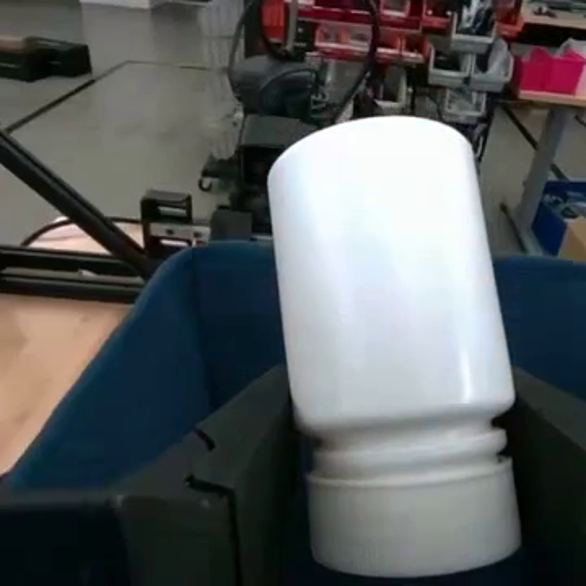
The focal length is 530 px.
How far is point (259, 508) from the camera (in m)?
0.072
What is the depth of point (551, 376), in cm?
27.0
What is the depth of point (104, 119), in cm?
338.4
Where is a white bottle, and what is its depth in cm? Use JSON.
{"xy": [394, 332], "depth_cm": 8.2}
